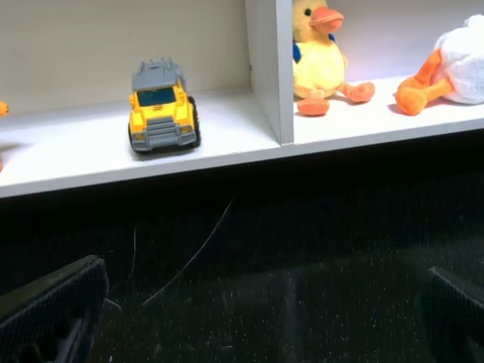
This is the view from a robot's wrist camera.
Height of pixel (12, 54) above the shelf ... 7 cm
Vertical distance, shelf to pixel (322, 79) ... 3 cm
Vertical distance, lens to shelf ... 14 cm
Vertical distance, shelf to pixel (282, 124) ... 2 cm
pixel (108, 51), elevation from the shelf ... 6 cm
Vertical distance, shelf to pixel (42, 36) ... 9 cm
